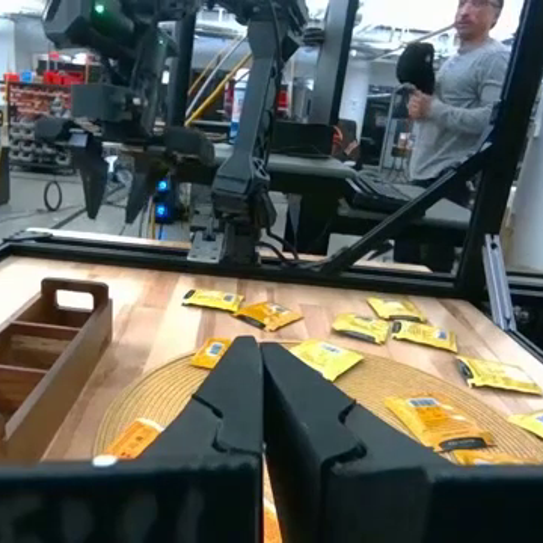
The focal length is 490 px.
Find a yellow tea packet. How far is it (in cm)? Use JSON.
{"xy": [492, 374], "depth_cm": 55.6}
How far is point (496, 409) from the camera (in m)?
0.49
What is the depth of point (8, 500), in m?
0.04
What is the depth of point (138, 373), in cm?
50.4
